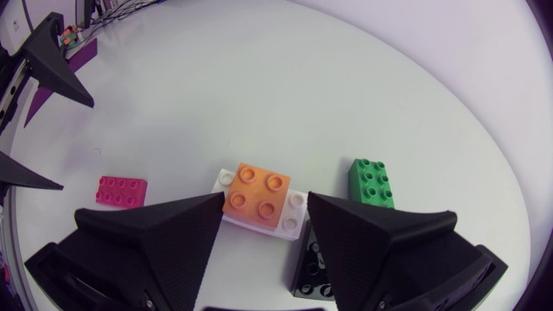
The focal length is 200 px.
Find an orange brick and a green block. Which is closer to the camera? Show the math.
Orange brick: pixel (254, 202), depth ~ 10.3 cm
Green block: pixel (367, 176), depth ~ 15.0 cm
Depths: 10.3 < 15.0
Closer: orange brick
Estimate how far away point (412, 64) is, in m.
0.311
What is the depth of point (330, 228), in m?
0.088
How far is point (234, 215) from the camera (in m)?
0.100
